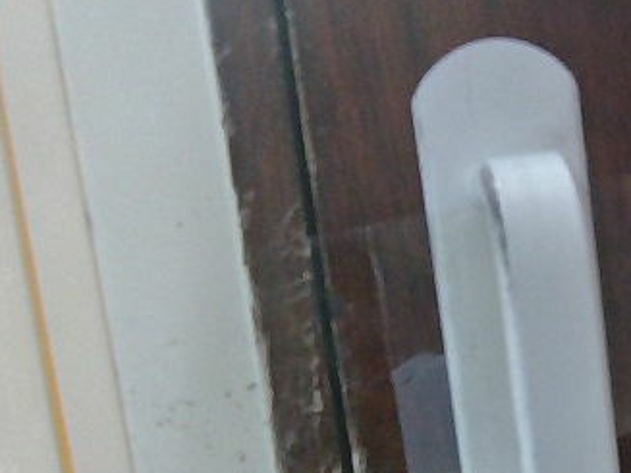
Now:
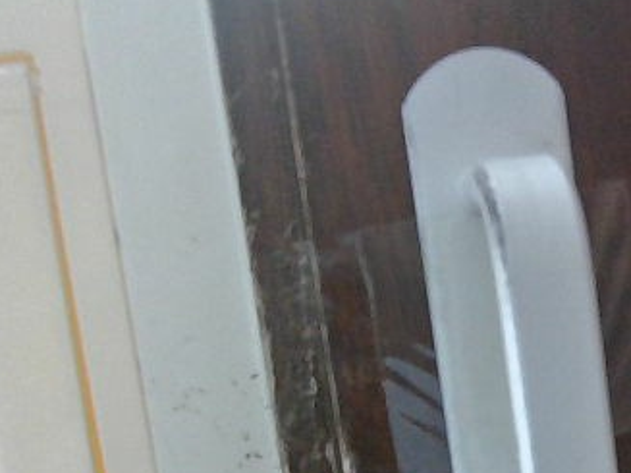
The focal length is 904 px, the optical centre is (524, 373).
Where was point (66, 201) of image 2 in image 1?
[29, 178]
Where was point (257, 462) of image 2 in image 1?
out of view
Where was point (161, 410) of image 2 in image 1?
[142, 425]
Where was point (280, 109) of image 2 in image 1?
[280, 68]
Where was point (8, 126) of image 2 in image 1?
out of view
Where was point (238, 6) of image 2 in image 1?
out of view
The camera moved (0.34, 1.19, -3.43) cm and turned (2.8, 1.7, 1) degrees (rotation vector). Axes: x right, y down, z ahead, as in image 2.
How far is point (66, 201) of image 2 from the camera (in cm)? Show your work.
Same point in image 1: (29, 178)
Lens distortion: small
Corrected for the turn = (29, 178) rotated by (-2.8, -1.7, -1) degrees = (-5, 230)
Parallax in x = -5 − 66 = -71 px
Pixels from centre = -5 − 524 = -529 px
Depth = (focal length × move right − pixels from centre × move ahead) / parallax = (904 × 0.34 − (-529) × (-3.43)) / (-71) = (307.36 − 1814.47) / (-71) = -1507.11 / (-71) = 21.2 cm
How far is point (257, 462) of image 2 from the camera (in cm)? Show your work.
Same point in image 1: out of view, so can't triangulate
Estimated depth ≈ 21.8 cm
